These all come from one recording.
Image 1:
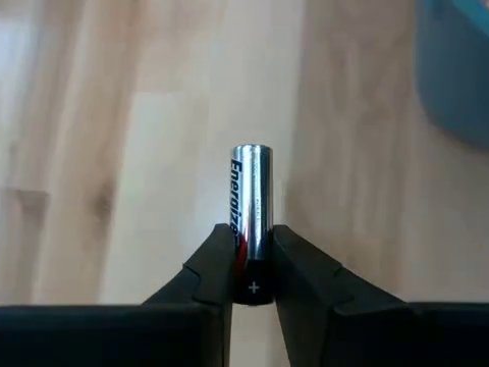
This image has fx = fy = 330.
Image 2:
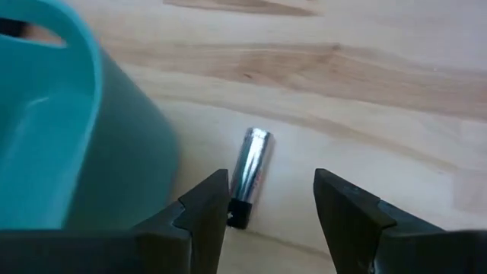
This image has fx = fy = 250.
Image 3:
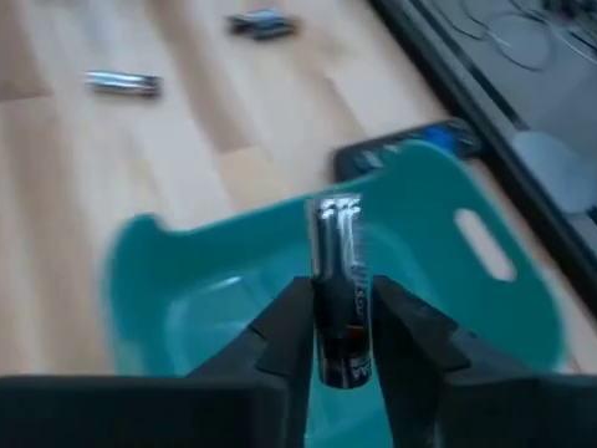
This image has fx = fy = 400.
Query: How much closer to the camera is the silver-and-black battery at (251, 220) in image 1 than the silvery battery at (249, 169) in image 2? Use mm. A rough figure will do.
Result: 29 millimeters.
